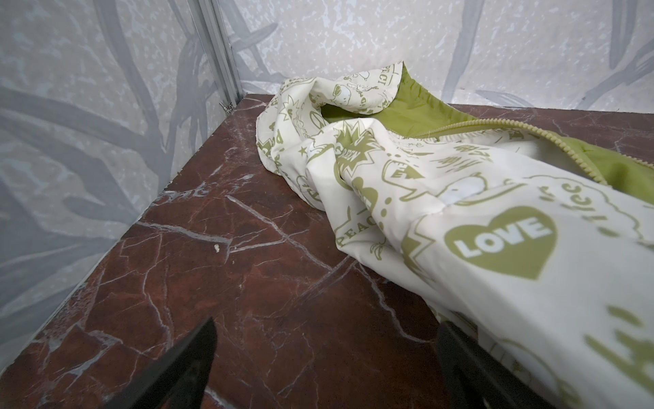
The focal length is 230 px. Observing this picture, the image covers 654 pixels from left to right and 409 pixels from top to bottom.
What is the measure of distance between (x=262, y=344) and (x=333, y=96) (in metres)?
0.237

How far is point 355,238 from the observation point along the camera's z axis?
0.166 m

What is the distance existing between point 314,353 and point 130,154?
0.313 metres

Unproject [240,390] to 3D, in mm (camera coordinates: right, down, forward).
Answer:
(-54, 109, 143)

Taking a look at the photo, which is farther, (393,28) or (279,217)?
(393,28)

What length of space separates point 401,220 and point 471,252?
0.033 m

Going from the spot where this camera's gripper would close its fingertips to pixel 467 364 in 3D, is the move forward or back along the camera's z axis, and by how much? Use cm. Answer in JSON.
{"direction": "back", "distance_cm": 2.0}

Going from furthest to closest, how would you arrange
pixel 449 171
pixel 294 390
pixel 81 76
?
pixel 81 76
pixel 294 390
pixel 449 171

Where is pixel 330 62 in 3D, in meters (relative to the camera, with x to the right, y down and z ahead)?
(0.008, -0.226, 0.392)

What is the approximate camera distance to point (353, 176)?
0.147 metres

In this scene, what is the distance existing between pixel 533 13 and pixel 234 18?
433mm

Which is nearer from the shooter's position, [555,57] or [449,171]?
[449,171]

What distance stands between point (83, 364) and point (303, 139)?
230 mm

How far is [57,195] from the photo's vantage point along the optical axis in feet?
0.733

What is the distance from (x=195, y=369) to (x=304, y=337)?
0.297 feet

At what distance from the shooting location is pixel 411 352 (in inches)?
5.99

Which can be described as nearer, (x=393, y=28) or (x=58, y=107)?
(x=58, y=107)

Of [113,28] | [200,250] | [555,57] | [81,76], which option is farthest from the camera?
[555,57]

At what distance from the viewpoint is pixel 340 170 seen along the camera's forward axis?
6.53 inches

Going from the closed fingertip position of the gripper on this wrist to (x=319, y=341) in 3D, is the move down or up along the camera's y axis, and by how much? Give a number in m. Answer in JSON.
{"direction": "down", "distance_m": 0.038}

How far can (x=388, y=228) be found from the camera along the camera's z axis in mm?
109

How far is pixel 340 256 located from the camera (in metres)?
0.200

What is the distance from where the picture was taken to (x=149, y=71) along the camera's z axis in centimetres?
29.9

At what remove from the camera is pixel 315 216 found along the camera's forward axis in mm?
229

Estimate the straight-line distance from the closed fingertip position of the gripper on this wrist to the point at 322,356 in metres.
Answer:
0.074

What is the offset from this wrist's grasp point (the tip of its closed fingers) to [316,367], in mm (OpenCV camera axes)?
(-6, 49, 55)

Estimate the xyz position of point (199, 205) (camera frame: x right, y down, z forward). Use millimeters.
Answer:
(-135, 1, 245)
